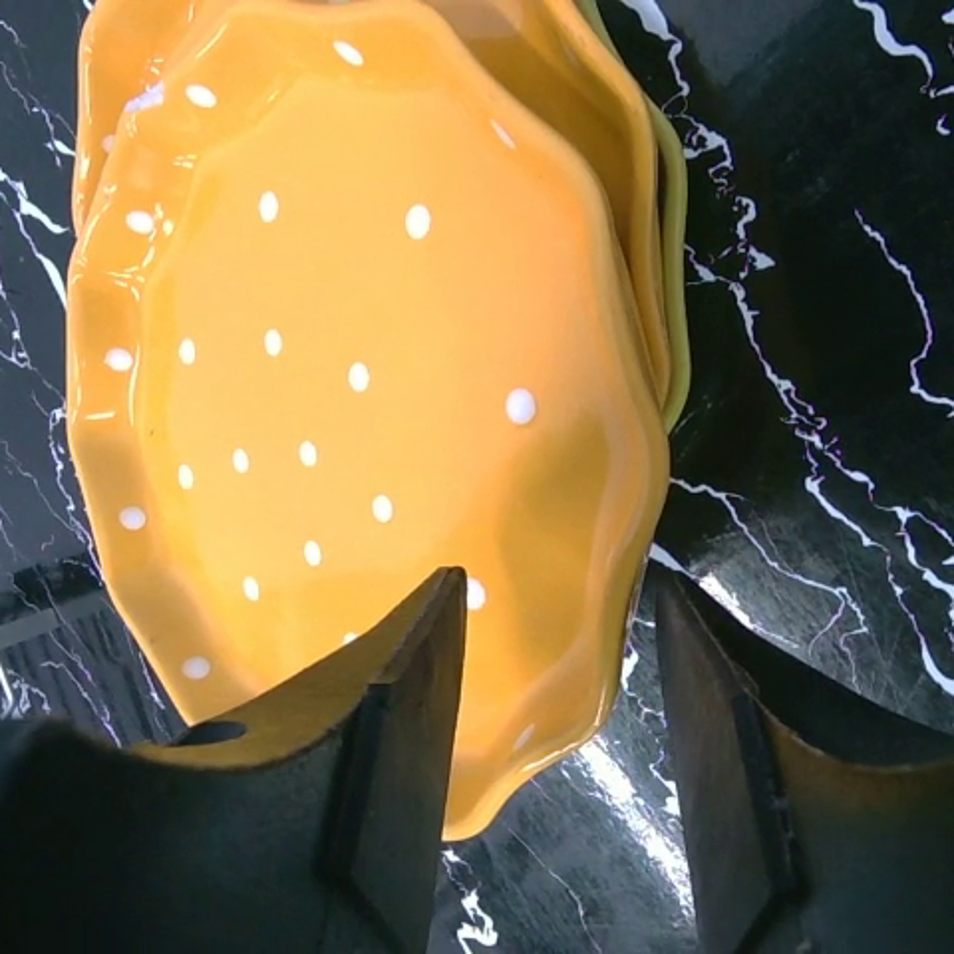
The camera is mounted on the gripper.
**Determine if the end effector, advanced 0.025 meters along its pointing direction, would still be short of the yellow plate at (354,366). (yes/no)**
yes

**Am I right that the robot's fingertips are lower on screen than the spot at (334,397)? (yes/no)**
Yes.

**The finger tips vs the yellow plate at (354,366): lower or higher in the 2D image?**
In the 2D image, the finger tips appear lower than the yellow plate at (354,366).

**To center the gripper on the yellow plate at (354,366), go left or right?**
Pretty sure it's left.

